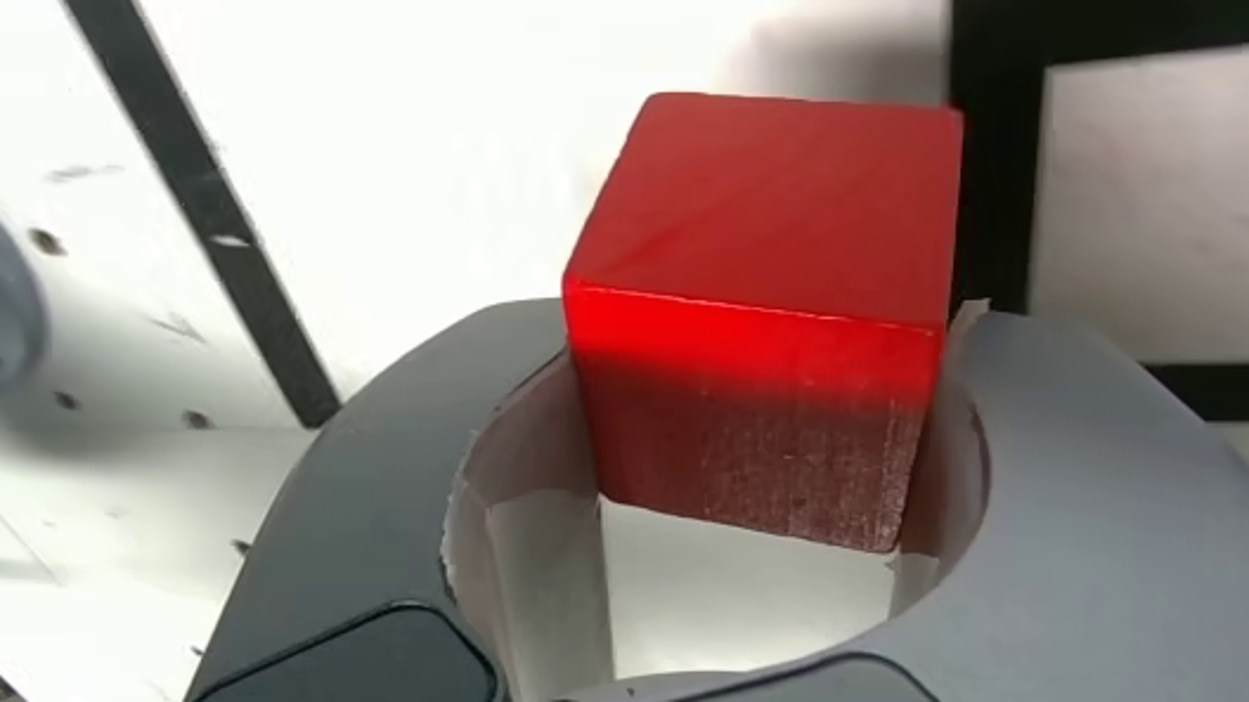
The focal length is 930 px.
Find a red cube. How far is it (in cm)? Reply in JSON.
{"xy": [758, 277], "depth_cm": 9.6}
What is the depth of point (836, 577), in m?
0.278
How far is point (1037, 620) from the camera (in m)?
0.064
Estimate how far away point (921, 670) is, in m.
0.061
